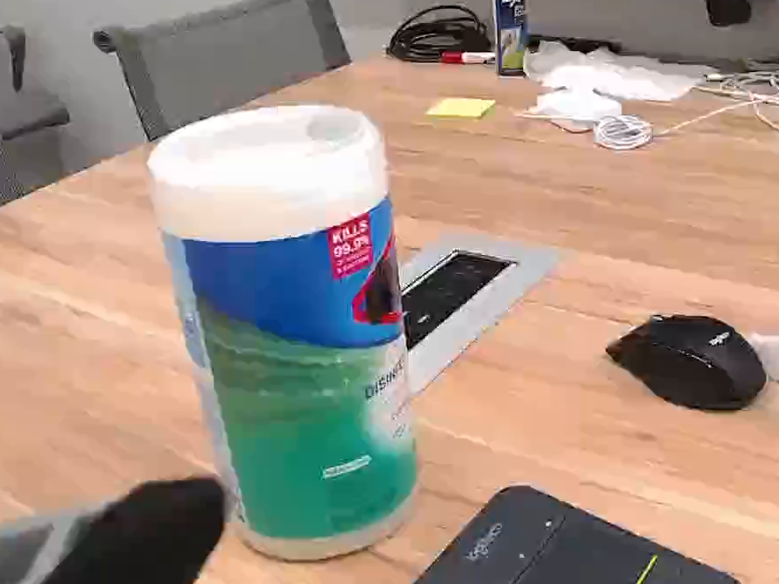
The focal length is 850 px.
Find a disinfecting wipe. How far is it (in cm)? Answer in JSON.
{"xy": [269, 199], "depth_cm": 34.6}
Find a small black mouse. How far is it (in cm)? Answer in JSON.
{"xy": [699, 362], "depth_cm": 53.1}
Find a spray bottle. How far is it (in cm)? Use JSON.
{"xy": [511, 35], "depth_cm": 129.8}
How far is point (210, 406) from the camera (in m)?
0.401
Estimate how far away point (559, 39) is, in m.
1.501
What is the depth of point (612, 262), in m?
0.734
